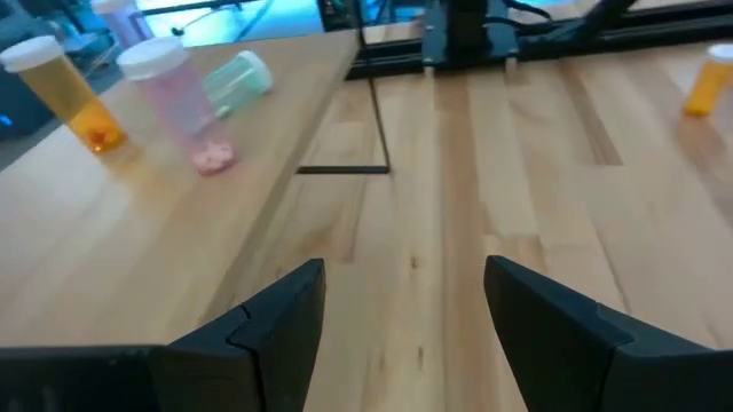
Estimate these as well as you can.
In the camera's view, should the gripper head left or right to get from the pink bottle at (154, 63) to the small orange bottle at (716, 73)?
right
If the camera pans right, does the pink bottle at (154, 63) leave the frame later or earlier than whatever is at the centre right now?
earlier
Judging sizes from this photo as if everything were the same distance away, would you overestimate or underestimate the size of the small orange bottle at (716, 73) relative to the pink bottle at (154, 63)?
underestimate
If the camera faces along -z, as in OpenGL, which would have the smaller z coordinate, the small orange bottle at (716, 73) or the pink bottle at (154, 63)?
the small orange bottle
